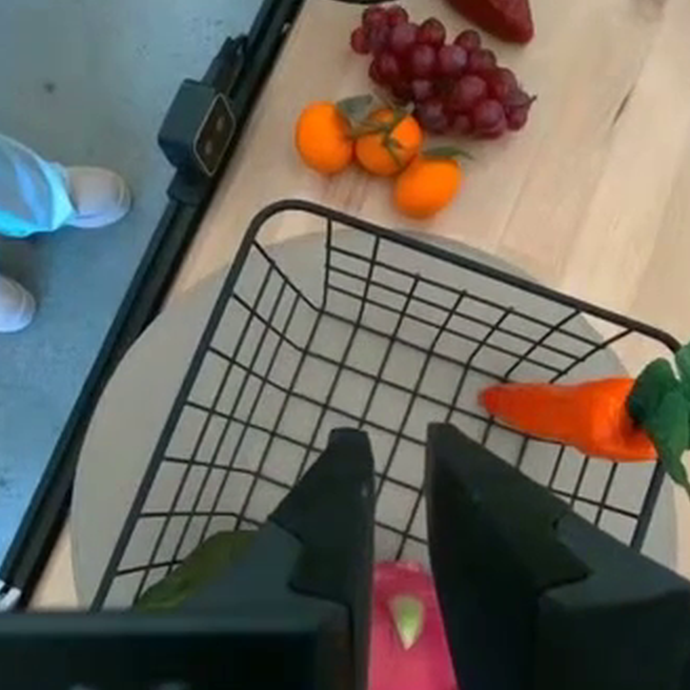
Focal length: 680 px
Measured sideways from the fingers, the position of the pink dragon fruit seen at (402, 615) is 3.1 cm to the right.
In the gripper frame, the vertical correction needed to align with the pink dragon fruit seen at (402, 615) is 18.0 cm down.
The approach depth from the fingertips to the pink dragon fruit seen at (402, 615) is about 16.7 cm.
